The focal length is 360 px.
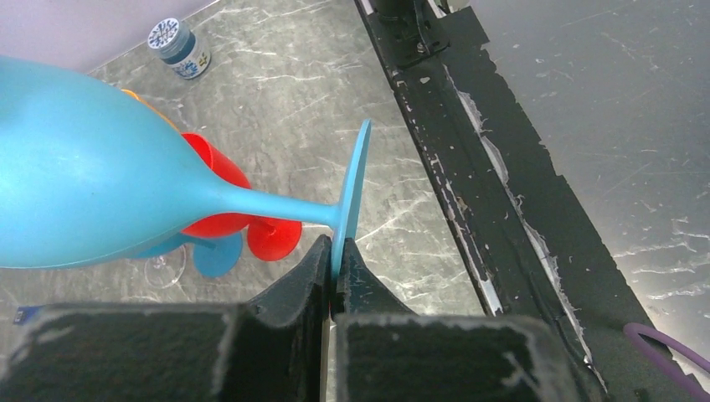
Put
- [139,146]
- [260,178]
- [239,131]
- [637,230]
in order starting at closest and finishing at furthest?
[139,146]
[637,230]
[260,178]
[239,131]

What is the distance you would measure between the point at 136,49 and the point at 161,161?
2.282 ft

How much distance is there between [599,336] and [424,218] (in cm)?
18.5

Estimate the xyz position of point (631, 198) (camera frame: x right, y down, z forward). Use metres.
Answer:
(0.256, -0.005, 0.329)

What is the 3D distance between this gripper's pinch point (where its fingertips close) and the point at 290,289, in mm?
58

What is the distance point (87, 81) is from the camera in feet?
0.438

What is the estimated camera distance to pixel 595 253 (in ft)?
1.060

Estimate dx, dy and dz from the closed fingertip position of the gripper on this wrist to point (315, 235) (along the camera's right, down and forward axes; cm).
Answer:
(-3.9, 2.0, 27.5)

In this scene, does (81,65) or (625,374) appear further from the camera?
(81,65)

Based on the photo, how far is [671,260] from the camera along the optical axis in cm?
30.4

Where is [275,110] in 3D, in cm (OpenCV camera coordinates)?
(-11.0, -12.9, 50.6)

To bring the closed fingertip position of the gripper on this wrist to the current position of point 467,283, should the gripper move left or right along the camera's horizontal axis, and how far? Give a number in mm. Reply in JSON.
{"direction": "right", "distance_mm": 117}

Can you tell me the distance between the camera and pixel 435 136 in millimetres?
415

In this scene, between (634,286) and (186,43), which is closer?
(634,286)

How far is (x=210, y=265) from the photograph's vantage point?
454mm

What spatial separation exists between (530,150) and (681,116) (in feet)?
0.441

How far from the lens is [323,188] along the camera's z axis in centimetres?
44.0

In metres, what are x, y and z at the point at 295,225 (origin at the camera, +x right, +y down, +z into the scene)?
(-0.069, 0.027, 0.433)

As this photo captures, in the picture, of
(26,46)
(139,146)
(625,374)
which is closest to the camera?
(139,146)

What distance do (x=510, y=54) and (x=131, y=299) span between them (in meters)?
0.568

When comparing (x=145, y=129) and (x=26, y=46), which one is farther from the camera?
(x=26, y=46)

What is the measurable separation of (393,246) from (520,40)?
0.923ft

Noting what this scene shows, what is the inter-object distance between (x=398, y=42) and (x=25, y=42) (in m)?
0.707

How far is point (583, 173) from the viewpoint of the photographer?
34.9 cm

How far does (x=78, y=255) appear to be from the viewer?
0.123m

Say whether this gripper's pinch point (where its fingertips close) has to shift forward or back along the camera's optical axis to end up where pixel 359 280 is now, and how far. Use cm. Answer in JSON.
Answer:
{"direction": "back", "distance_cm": 5.2}

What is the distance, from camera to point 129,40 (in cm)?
71.3
